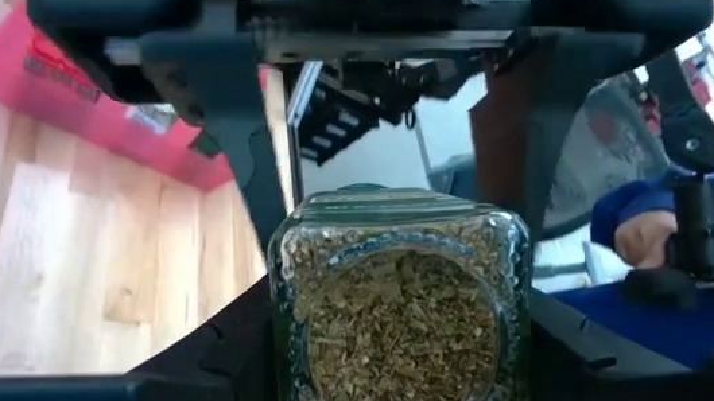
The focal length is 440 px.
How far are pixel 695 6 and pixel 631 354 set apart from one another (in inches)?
4.49

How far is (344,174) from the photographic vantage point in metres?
2.137

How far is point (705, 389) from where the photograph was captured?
42 mm

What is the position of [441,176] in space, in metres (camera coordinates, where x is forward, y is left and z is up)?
(1.752, -0.332, 0.093)

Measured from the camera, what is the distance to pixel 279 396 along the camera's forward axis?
0.255 ft

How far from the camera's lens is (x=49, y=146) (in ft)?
1.355

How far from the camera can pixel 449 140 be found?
125.41 inches

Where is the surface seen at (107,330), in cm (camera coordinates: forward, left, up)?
(37.9, 22.4, -11.7)

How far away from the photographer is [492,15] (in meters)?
0.144

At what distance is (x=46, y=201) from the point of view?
0.390 meters

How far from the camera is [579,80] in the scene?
0.128m

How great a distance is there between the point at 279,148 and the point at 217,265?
22.1 centimetres

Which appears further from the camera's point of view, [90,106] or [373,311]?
[90,106]

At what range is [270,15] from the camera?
0.129m

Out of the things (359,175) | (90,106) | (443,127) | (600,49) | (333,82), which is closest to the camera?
(600,49)

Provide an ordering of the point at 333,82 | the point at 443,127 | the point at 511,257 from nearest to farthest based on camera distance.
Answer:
the point at 511,257, the point at 333,82, the point at 443,127

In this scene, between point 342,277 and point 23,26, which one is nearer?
point 342,277

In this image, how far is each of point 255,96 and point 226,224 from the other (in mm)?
424

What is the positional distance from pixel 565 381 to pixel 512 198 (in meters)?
0.080

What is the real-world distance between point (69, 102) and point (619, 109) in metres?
1.645

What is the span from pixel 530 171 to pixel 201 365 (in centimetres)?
10.9

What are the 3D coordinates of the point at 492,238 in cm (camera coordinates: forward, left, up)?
(7.1, -2.2, -0.6)

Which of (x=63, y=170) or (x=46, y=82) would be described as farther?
(x=63, y=170)
